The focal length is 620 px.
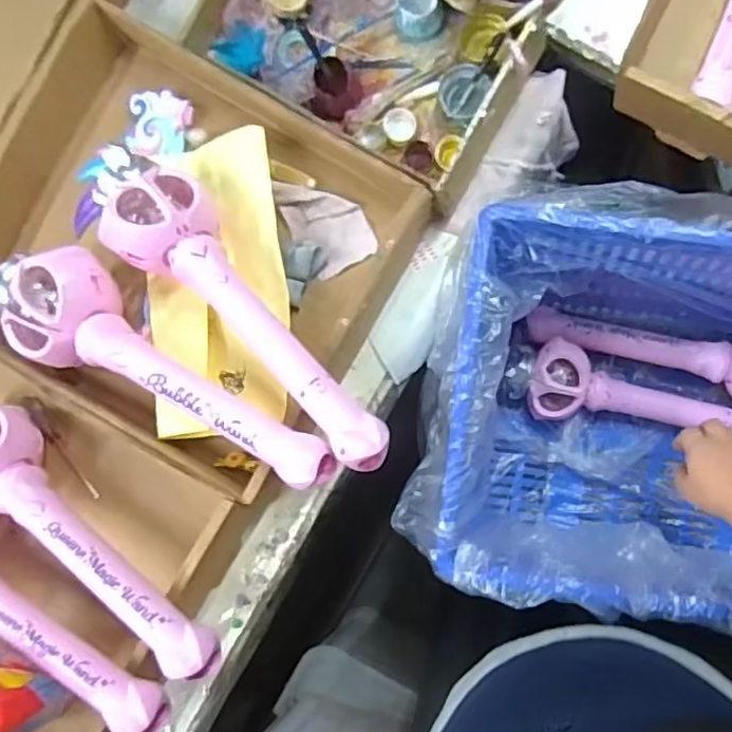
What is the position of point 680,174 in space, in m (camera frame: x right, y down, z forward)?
(0.434, -0.256, 0.842)

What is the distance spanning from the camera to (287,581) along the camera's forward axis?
0.649 metres

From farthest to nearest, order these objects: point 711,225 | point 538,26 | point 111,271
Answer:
1. point 111,271
2. point 538,26
3. point 711,225

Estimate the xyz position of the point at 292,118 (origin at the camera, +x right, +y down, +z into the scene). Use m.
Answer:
(-0.058, -0.225, 0.685)

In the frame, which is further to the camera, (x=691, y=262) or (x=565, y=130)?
(x=565, y=130)

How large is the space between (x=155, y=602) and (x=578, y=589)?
37.8 centimetres

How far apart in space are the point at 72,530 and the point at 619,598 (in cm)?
49.9

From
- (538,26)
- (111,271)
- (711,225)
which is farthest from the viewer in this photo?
(111,271)

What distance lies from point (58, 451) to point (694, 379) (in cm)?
73.8

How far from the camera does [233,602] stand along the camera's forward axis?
2.124 ft

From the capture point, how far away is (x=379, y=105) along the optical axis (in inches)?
27.21

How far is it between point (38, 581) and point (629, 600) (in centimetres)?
59.5

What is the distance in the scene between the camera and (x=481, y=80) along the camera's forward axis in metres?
0.647

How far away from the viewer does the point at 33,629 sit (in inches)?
23.69

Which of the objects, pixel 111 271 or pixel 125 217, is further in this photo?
pixel 111 271

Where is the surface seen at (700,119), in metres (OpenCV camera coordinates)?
(0.309, -0.221, 0.569)

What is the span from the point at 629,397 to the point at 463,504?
0.305 meters

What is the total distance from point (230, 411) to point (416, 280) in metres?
0.223

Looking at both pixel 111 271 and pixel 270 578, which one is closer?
pixel 270 578

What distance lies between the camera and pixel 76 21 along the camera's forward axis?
2.383ft

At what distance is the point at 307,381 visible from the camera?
576 mm

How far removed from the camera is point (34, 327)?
661 millimetres

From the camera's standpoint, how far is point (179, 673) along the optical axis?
0.547 metres
